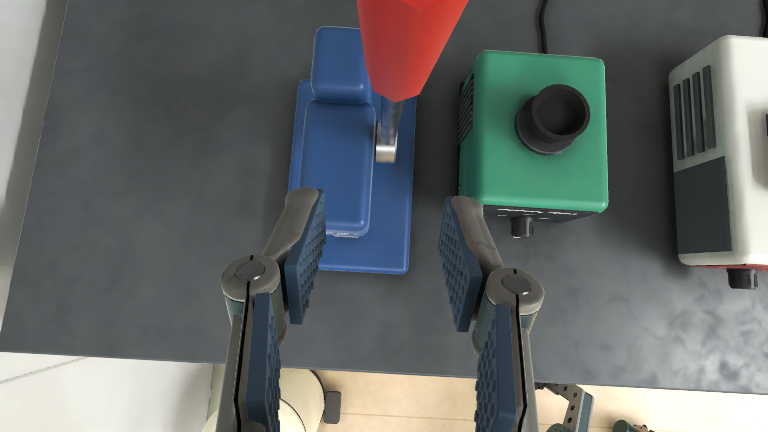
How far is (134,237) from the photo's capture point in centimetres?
43.4

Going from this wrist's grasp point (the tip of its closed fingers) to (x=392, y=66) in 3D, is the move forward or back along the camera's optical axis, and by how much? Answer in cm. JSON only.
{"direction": "back", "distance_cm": 3.9}

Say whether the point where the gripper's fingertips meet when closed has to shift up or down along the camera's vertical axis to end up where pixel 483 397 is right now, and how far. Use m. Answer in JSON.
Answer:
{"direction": "down", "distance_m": 0.033}

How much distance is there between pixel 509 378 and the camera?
0.08 meters

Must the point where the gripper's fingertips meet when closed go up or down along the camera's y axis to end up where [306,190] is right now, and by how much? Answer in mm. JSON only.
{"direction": "up", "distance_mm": 18}

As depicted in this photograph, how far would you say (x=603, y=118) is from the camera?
1.218 feet

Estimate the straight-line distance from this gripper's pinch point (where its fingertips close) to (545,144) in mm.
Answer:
278

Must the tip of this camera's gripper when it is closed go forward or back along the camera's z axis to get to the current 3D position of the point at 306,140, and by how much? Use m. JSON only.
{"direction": "forward", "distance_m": 0.135}

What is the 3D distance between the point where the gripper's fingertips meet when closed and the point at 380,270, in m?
0.28

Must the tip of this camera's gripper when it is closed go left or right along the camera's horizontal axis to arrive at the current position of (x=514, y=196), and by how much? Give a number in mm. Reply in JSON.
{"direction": "right", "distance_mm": 123}

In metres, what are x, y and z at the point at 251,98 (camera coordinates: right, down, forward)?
(-0.161, -0.143, 0.463)

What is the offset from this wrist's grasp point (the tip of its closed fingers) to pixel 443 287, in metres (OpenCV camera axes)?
(0.068, 0.073, 0.300)

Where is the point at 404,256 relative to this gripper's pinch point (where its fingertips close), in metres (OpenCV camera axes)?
(0.023, 0.035, 0.278)

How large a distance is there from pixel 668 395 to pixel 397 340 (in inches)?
51.97

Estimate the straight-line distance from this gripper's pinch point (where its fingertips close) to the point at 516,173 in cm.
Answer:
26.1

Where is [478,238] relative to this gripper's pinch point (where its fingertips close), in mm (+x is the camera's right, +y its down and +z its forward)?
(30, -2, -18)

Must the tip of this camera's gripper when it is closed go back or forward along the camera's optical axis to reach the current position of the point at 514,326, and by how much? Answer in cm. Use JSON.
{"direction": "back", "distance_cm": 4.5}

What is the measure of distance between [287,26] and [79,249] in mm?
358

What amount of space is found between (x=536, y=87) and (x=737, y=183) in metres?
0.22

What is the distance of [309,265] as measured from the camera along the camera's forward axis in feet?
0.40
